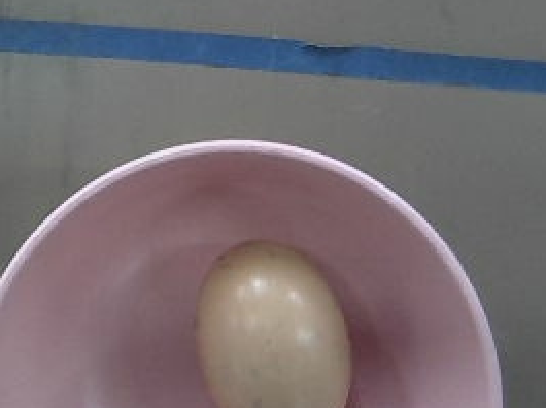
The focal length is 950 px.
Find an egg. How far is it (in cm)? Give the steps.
Pixel: (268, 326)
Edge pixels: (198, 347), (349, 347)
Span in pixels = 349 - 198 = 151 px
Actual span: about 4.2 cm
Distance from the camera = focal length * actual span / span in pixels = 950 * 4.2 / 151 = 26.4 cm
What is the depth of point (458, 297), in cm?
24.4
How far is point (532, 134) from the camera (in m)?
0.299
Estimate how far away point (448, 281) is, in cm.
24.4
